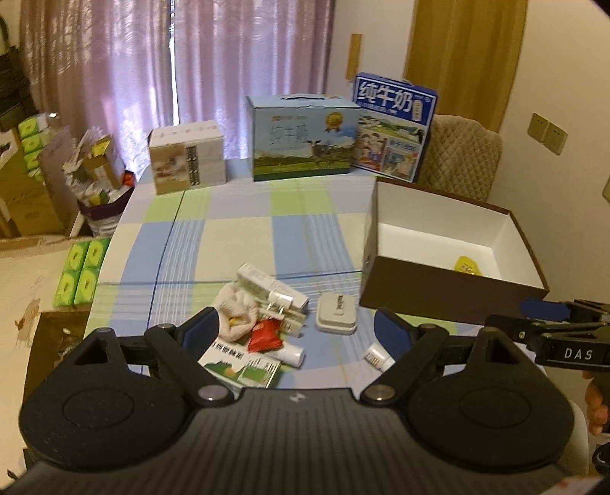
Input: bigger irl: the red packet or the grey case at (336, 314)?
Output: The grey case
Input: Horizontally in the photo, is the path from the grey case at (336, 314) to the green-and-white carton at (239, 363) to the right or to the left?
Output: Left
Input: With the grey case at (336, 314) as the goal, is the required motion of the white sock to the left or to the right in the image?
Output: Right
